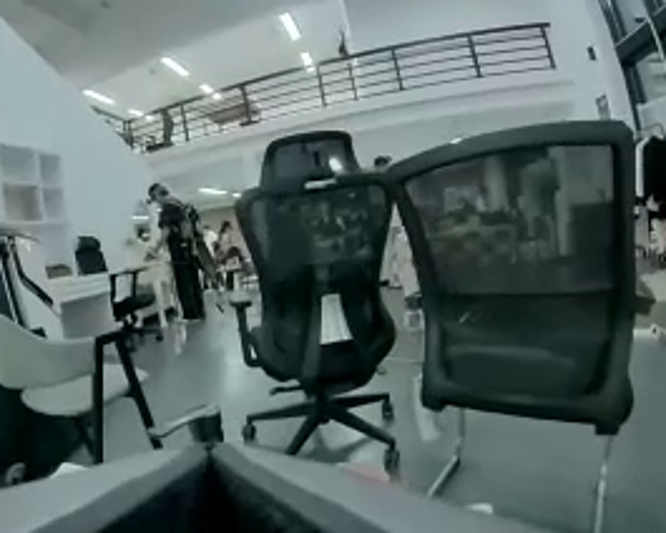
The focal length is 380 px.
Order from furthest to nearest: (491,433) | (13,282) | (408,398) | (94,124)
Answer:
(94,124) → (408,398) → (491,433) → (13,282)

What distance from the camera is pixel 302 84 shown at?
21.439 ft

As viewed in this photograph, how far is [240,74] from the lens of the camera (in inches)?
288.94

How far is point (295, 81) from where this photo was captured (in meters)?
6.28

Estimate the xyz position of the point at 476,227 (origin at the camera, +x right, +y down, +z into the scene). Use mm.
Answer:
(311, -82, 843)

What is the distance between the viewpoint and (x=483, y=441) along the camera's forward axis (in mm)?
1489

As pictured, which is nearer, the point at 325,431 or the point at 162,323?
the point at 325,431

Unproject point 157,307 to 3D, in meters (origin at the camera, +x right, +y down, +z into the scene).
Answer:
(-1.915, 0.474, 3.863)

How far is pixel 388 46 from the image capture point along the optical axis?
19.829ft

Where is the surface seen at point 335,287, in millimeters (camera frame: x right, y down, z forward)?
(10, 71, 1279)

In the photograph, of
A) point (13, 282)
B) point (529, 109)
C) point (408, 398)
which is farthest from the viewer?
point (529, 109)

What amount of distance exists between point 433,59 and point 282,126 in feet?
9.03

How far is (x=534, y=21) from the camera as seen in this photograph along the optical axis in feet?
18.55

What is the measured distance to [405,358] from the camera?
2444mm

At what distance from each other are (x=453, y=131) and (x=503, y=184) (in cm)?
606.0

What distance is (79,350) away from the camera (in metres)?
0.90

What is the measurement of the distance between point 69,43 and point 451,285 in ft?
27.73

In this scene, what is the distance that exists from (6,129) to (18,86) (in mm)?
506

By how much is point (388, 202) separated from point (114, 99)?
27.405 ft

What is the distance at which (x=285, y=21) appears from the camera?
21.223ft

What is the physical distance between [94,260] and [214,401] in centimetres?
226.8

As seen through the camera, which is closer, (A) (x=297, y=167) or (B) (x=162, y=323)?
(A) (x=297, y=167)
